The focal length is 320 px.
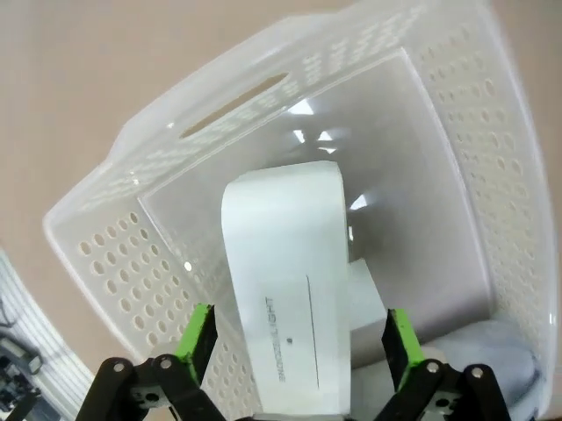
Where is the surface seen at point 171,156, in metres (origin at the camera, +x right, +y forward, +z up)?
(-0.056, 0.154, 0.031)

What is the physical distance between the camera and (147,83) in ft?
0.576

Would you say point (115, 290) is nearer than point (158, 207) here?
Yes

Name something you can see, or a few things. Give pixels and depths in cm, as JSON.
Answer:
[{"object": "lattice wall", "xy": [133, 262], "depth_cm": 17.0}, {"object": "box", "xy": [284, 262], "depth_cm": 12.2}, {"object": "pouch", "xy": [506, 351], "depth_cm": 15.2}]

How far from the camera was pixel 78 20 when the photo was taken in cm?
16.3

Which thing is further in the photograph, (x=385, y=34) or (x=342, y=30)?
(x=385, y=34)

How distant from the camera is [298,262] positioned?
0.399 ft

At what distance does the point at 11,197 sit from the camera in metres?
0.209

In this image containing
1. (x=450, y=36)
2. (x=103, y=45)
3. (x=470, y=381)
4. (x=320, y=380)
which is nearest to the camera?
(x=470, y=381)

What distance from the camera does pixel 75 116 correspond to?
185 mm

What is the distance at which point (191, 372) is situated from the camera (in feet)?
0.306

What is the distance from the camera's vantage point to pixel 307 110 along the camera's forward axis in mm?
173

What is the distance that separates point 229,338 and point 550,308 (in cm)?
21.0

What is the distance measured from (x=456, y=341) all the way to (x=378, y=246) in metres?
0.089

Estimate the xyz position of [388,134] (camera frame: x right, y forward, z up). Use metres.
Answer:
(0.062, 0.173, 0.048)

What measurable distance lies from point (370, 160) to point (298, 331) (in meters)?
0.105

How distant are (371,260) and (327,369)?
8.2cm

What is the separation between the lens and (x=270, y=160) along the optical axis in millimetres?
184
